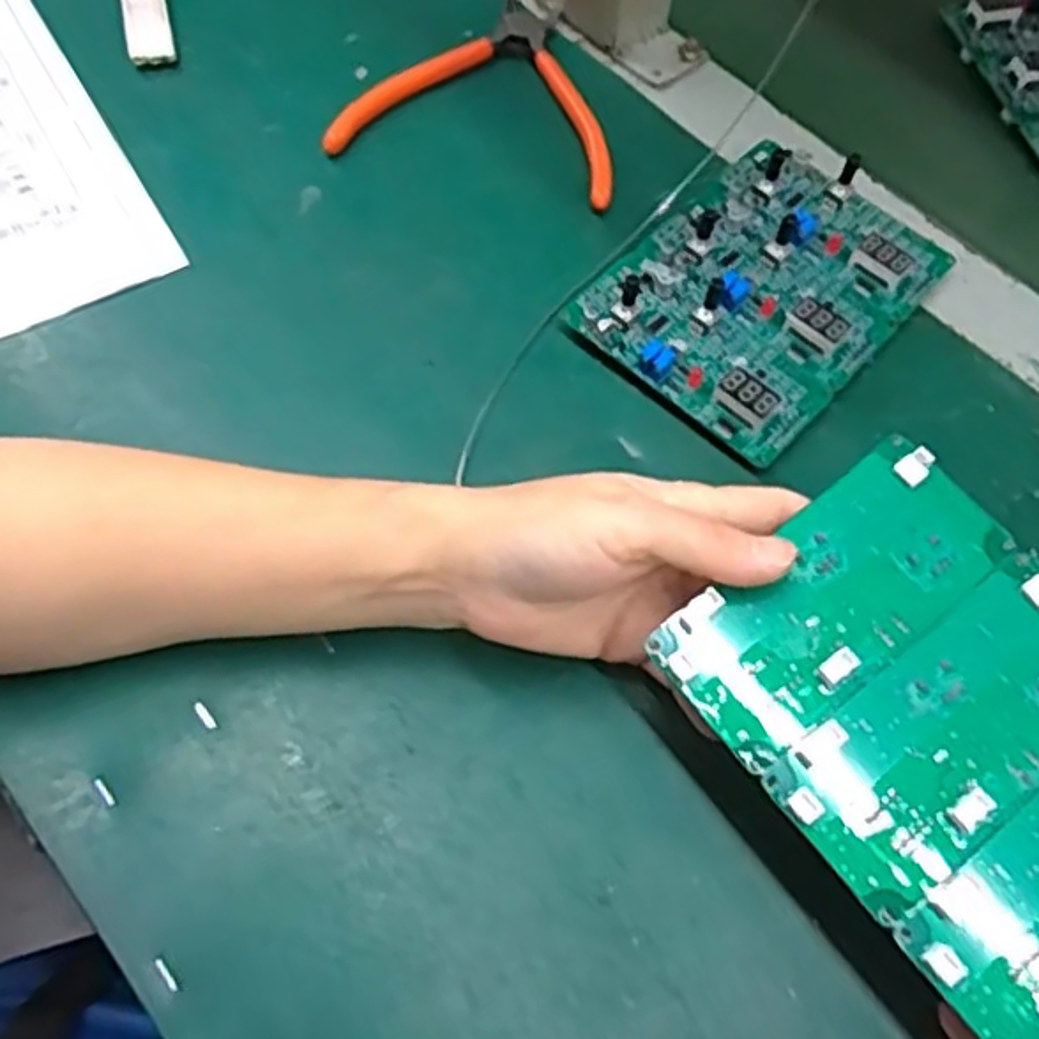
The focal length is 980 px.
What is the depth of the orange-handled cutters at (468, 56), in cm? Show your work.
Edge pixels: (328, 125), (614, 187)
Real size: about 14.3 cm
Size in the image = sqrt((614 - 328)^2 + (187 - 125)^2) = 293 px
Depth = focal length * real size / size in the image = 980 * 14.3 / 293 = 47.8 cm
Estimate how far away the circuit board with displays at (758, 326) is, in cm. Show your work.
Edge pixels: (860, 195), (669, 406)
Real size: about 12.0 cm
Size in the image = sqrt((860 - 669)^2 + (406 - 195)^2) = 285 px
Depth = focal length * real size / size in the image = 980 * 12.0 / 285 = 41.3 cm
